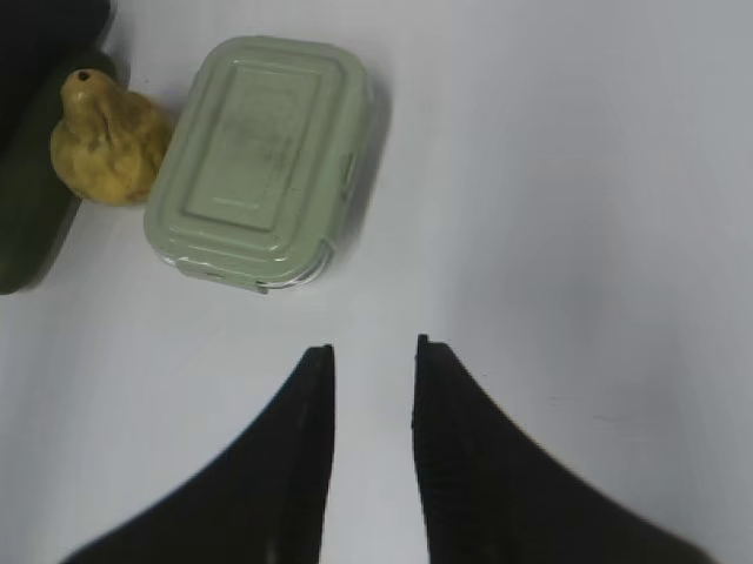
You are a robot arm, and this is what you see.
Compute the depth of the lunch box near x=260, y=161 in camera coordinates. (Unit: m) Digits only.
0.310
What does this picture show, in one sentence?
A gripper's black fingers are held over a pale surface, with a soft green container and a lumpy yellow object towards the upper left.
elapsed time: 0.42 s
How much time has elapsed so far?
0.42 s
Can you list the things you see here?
green container, yellow lumpy object, dark green object, black gripper fingers, pale surface
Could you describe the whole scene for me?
A pale, mostly empty surface is seen from above, with two black gripper fingers reaching in from the bottom edge. Near the upper left is a rounded, light green container with a lid, next to a mottled yellow object with a narrow, knobby top. A dark green object and something black sit along the left edge.
